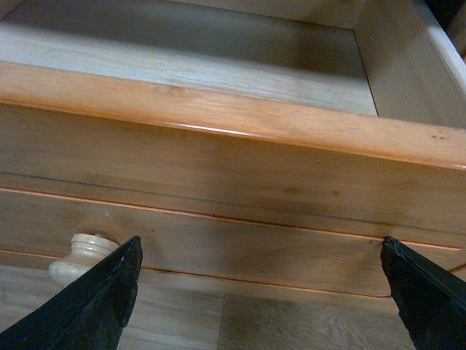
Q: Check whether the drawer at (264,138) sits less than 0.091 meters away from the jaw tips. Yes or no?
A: yes
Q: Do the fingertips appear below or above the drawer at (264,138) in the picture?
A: below
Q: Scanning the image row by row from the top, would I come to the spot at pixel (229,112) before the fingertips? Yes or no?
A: yes
